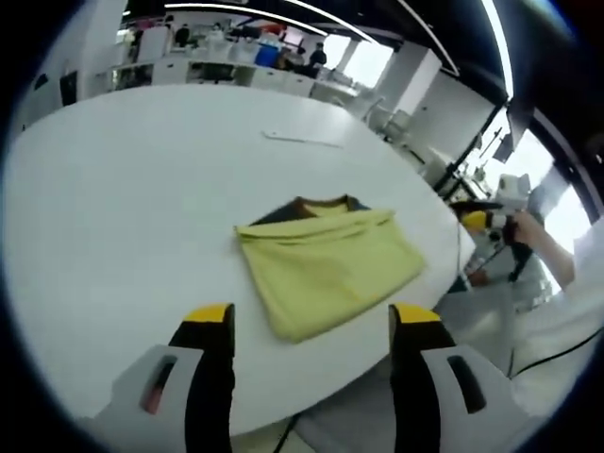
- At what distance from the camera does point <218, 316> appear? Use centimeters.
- ~8.5 centimeters
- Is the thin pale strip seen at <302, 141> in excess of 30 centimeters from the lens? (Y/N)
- Y
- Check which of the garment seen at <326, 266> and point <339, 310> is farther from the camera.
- the garment seen at <326, 266>
